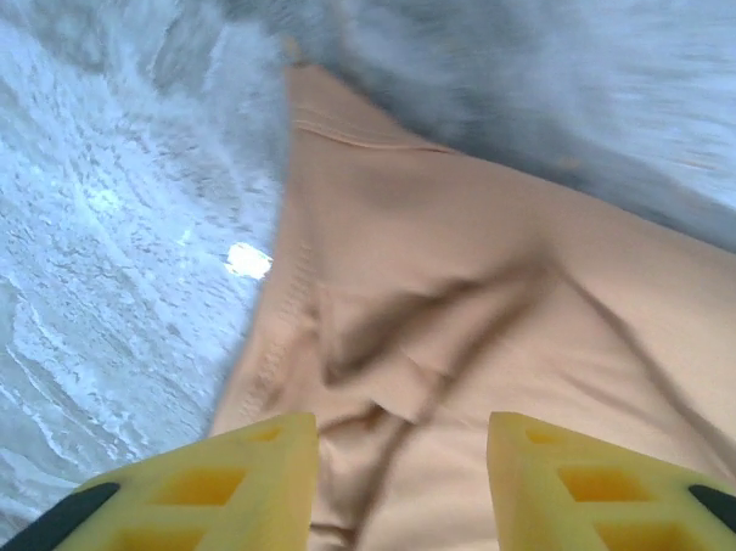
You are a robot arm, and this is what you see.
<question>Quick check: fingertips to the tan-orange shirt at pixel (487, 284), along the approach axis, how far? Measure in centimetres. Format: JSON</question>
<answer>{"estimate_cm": 4.3}</answer>
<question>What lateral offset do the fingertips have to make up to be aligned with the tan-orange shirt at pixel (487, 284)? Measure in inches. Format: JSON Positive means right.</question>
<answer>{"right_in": 0.9}</answer>
